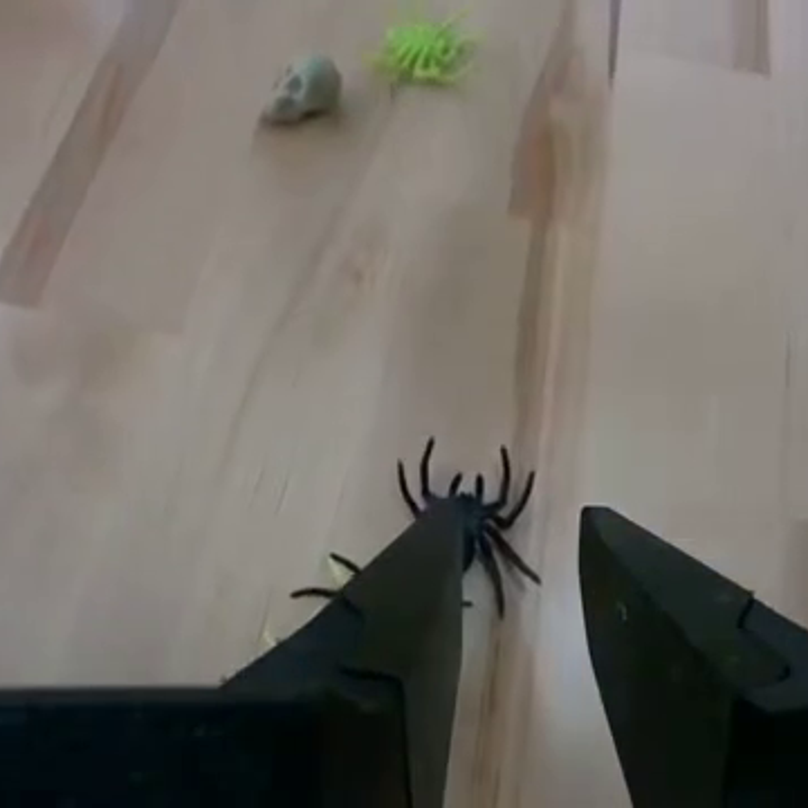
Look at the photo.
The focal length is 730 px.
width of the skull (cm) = 1.3
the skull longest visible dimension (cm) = 2.1
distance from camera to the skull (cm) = 17.8
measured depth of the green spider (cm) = 19.3
